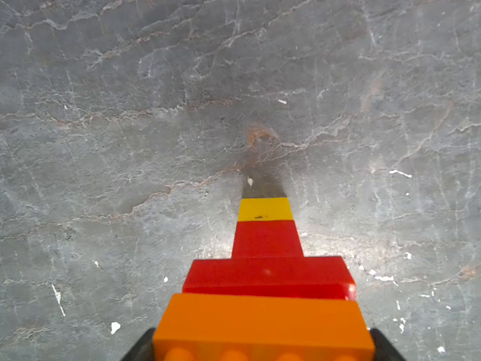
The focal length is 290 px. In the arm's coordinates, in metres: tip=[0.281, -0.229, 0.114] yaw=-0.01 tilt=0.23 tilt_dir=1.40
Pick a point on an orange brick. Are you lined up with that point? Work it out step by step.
Orange brick: at (284, 353)
Going straight down, the gripper lands at: (263, 339)
Error right in the image ≈ 0.005 m
Error up in the image ≈ 0.007 m, after correcting for the viewing angle (in raw pixels, the point is below the landing spot)
Image right, in the arm's axes = (cos(yaw), sin(yaw)) = (cos(-0.01), sin(-0.01)) = (1.000, -0.010)
Image up, in the arm's axes = (-sin(yaw), cos(yaw)) = (0.010, 1.000)
Move = error right × image right + error up × image up = 0.005 × (1.000, -0.010) + 0.007 × (0.010, 1.000) = (0.005, 0.007) m
Target = tip + move = (0.281, -0.229) + (0.005, 0.007) = (0.286, -0.222) m
Distance to move = √(0.005² + 0.007²) = 0.009 m
Lined up (within 0.02 m)? 0.009 < 0.02, so yes
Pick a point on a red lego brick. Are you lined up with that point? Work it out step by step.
Red lego brick: at (304, 276)
Going straight down, the gripper lands at: (263, 339)
Error right in the image ≈ 0.016 m
Error up in the image ≈ 0.010 m
Image right, in the arm's axes = (cos(yaw), sin(yaw)) = (cos(-0.01), sin(-0.01)) = (1.000, -0.010)
Image up, in the arm's axes = (-sin(yaw), cos(yaw)) = (0.010, 1.000)
Move = error right × image right + error up × image up = 0.016 × (1.000, -0.010) + 0.010 × (0.010, 1.000) = (0.016, 0.010) m
Target = tip + move = (0.281, -0.229) + (0.016, 0.010) = (0.297, -0.219) m
Distance to move = √(0.016² + 0.010²) = 0.019 m
Lined up (within 0.02 m)? 0.019 < 0.02, so yes
